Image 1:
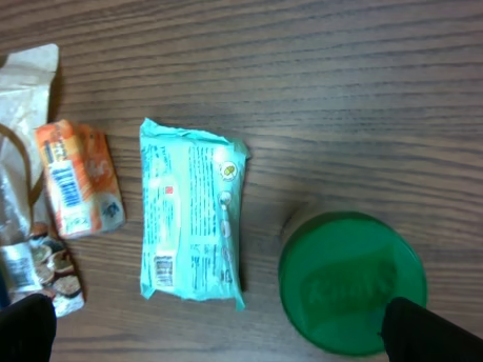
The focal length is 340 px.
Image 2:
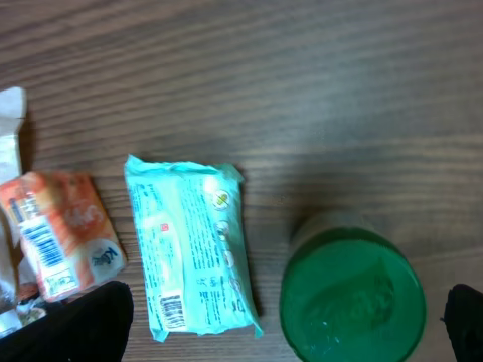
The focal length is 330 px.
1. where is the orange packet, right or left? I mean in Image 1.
Left.
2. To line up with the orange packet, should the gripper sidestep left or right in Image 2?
Left.
